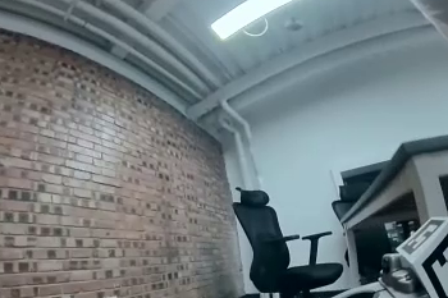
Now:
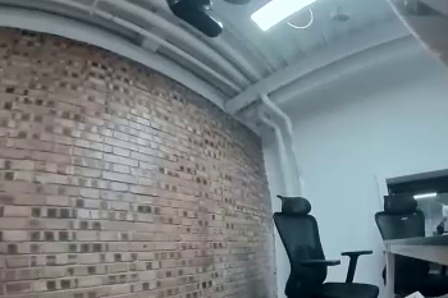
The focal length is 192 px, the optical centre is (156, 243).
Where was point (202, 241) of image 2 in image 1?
[166, 233]
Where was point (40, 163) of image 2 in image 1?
[5, 147]
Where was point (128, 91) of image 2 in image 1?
[95, 91]
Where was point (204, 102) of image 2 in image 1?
[167, 107]
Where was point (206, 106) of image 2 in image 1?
[169, 111]
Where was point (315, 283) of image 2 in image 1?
[279, 267]
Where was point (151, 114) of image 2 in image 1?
[116, 113]
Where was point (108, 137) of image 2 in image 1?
[73, 129]
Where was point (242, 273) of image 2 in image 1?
[208, 267]
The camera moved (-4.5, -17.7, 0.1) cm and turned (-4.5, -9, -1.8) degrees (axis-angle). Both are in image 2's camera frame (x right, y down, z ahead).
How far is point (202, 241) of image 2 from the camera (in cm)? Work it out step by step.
Match in image 1: (166, 233)
Lens distortion: small
Corrected for the turn = (166, 233) rotated by (4.5, 9, 1.8) degrees = (198, 218)
Shift in y = 218 - 241 = -23 px
Pixels from centre = 218 - 243 = -25 px
Depth = (focal length × move down - pixels from centre × move ahead) / shift = (192 × (-17.7) - (-25) × 0.1) / (-23) = (-3398.4 - (-2.5)) / (-23) = -3395.9 / (-23) = 147.6 cm
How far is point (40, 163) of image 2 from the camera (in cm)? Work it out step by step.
Match in image 1: (5, 147)
Lens distortion: too large to triangulate
Depth by eye ≈ 87.2 cm
